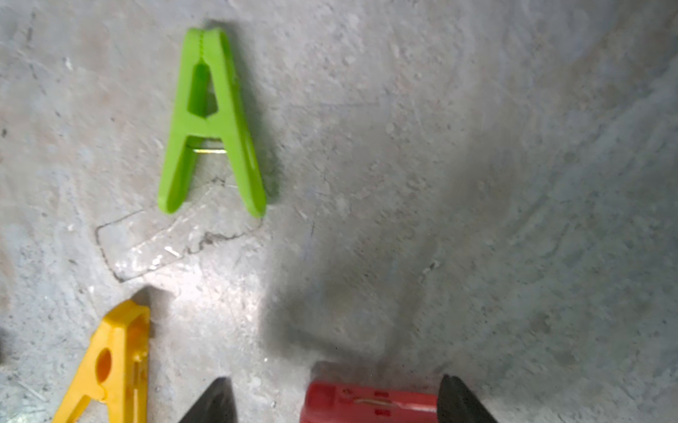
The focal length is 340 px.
Input: How far does the green clothespin near [209, 125] sit from the red clothespin near [370, 420]? No need to be exact.
Output: 9 centimetres
Input: What distance is the green clothespin near [209, 125] from the camera at? No need to be exact.
Output: 9 centimetres
Input: what is distance of the red clothespin near [370, 420] to the camera
No need to be exact.
Output: 11 centimetres
